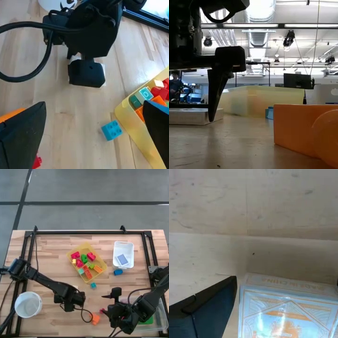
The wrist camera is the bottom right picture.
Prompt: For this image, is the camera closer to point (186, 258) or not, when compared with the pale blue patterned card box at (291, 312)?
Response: no

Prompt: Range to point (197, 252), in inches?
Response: 4.1in

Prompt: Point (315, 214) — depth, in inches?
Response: 3.2in

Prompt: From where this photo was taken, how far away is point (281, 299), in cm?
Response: 8.5cm

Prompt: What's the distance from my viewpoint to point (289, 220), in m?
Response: 0.085m

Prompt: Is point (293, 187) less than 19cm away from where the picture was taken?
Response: yes

